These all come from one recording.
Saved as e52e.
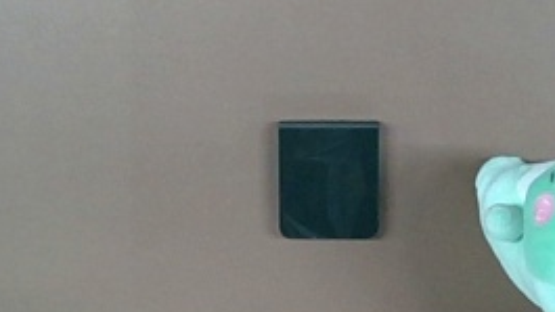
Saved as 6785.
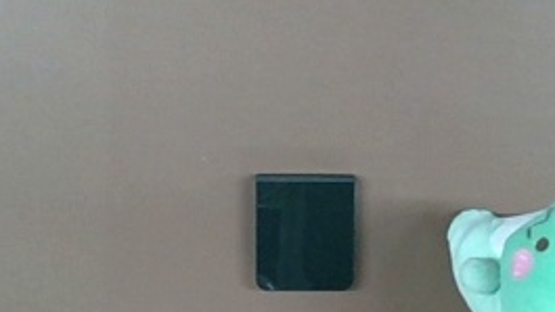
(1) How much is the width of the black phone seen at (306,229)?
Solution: 74 mm.
